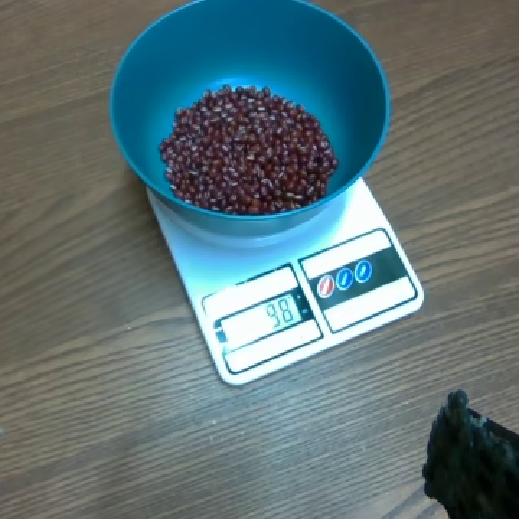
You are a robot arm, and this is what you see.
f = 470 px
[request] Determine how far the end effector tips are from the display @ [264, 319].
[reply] Roughly 22.4 cm.
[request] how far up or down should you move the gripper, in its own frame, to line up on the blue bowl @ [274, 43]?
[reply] You'd move 6.5 cm up.
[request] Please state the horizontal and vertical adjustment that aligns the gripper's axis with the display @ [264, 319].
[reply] Move the gripper 3.3 cm to the right and 10.3 cm down.
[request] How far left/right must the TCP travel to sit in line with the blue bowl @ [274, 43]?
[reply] Just about 4.1 cm to the right.
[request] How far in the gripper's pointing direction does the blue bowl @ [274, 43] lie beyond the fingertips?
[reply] About 29.7 cm along the axis.
